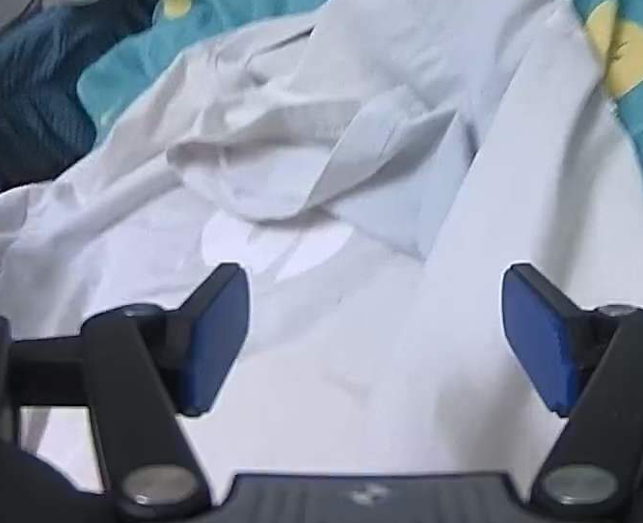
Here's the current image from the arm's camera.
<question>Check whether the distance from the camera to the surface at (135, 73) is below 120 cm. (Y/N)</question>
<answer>Y</answer>
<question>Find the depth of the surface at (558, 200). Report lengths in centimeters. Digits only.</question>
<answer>26.6</answer>
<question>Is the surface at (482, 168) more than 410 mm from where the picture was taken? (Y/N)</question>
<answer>N</answer>
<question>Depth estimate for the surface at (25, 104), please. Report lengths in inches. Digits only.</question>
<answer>40.7</answer>
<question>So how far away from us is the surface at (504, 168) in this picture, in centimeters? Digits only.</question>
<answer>28.1</answer>
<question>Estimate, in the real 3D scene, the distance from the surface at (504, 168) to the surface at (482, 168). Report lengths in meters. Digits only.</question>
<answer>0.010</answer>
